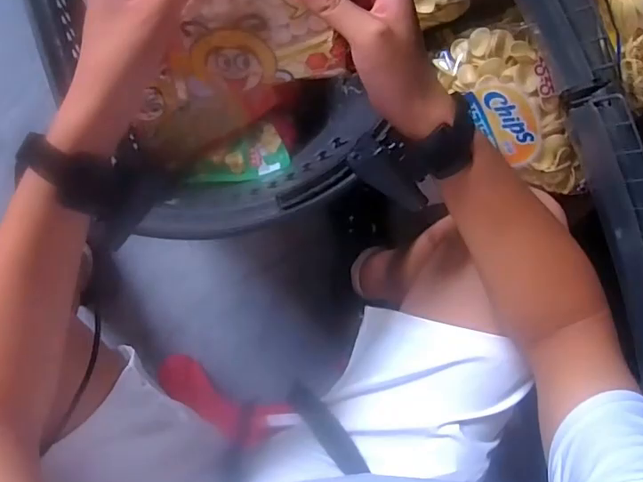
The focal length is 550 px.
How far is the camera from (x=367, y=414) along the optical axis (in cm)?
54.9

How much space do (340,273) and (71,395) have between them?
610 millimetres

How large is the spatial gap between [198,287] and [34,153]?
639mm

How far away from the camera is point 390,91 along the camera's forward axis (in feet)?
1.180

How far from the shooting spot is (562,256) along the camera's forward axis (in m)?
0.412

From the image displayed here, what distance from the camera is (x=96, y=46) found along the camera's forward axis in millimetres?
309

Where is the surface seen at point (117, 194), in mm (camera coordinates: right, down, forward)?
(-138, -32, 354)

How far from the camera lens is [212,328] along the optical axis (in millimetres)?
926

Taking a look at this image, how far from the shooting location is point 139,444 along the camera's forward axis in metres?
0.460

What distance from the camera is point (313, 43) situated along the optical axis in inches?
14.98

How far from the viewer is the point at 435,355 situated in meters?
0.524

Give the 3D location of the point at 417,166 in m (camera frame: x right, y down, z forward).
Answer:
(0.073, -0.055, 0.404)

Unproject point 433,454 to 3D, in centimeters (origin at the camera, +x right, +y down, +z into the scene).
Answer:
(11.8, 20.9, 51.0)

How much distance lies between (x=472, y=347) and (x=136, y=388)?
0.327 meters

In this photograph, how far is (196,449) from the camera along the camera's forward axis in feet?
1.727
